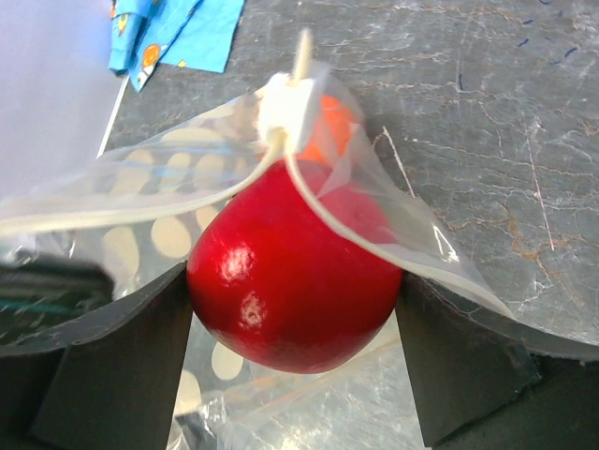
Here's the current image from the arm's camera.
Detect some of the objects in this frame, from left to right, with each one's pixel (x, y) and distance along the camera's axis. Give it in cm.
blue patterned cloth: [192, 34]; 40.2 cm
clear plastic bag: [368, 401]; 28.3 cm

